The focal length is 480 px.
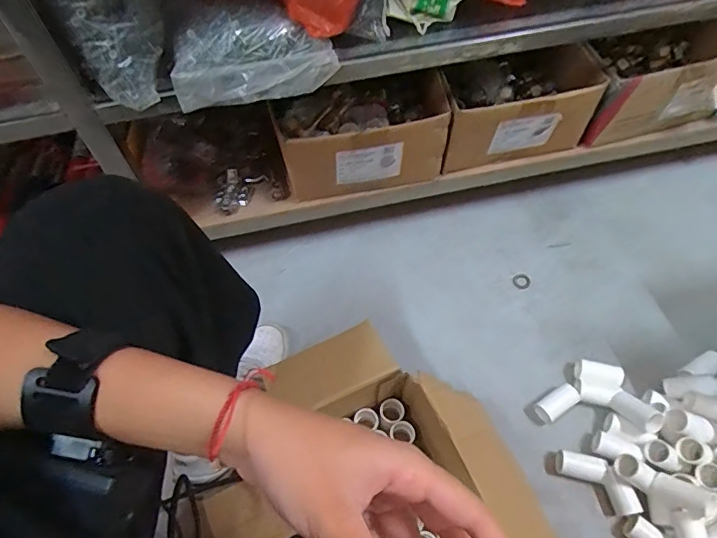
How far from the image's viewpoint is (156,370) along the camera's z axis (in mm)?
222

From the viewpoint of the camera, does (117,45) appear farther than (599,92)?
No

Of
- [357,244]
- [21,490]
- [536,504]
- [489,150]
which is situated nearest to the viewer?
[21,490]

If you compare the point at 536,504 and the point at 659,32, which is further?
the point at 659,32

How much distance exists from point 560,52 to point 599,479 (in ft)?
1.934

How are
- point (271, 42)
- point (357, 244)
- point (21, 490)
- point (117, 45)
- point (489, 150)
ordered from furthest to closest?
point (357, 244)
point (489, 150)
point (271, 42)
point (117, 45)
point (21, 490)

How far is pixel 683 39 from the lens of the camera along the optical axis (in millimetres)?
742

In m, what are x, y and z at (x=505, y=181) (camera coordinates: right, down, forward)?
(0.237, -0.143, 0.790)

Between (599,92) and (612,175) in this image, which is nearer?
(599,92)

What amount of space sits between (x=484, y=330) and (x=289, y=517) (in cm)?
57.9

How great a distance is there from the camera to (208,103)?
466 mm

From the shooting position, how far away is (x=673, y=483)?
55.4 centimetres

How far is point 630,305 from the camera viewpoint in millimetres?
738

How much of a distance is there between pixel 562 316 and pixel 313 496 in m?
0.621

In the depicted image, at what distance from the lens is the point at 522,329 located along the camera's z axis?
724 mm

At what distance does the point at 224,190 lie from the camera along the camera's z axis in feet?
2.270

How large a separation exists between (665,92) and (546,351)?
1.272ft

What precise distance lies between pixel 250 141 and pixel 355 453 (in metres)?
0.587

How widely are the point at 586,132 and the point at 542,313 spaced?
0.889 feet

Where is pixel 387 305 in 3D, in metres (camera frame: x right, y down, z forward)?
(0.044, 0.058, 0.752)

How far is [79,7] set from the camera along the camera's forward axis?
0.384 m

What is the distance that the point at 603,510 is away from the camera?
0.593m

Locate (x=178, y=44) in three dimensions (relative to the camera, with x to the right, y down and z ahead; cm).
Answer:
(-17.3, -21.5, 45.0)
